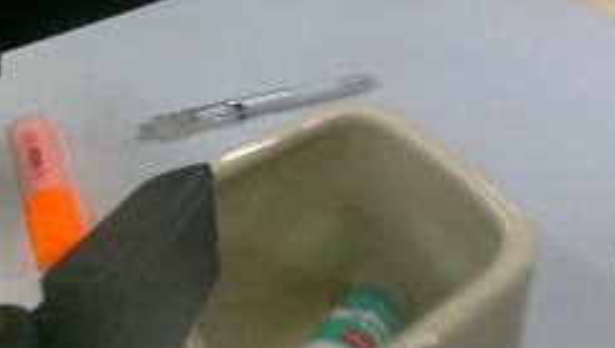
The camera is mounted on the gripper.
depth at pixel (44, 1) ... 72.2 cm
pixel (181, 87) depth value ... 38.4 cm
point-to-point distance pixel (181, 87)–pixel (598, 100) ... 26.6 cm
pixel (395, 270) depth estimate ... 18.6 cm
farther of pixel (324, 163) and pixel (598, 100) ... pixel (598, 100)
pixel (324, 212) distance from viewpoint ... 18.3 cm
